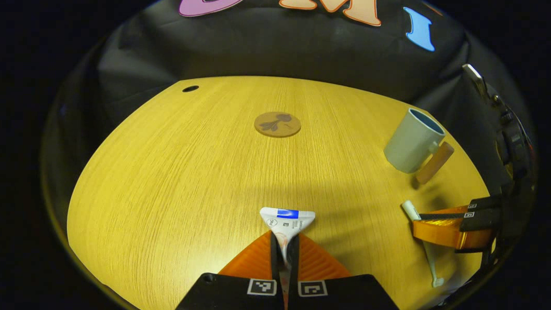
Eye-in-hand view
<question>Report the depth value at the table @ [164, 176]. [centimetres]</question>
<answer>20.3</answer>
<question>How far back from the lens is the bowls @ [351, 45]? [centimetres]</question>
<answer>No bowls visible</answer>
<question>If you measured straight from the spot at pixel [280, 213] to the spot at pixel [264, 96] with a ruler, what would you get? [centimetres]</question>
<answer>34.8</answer>
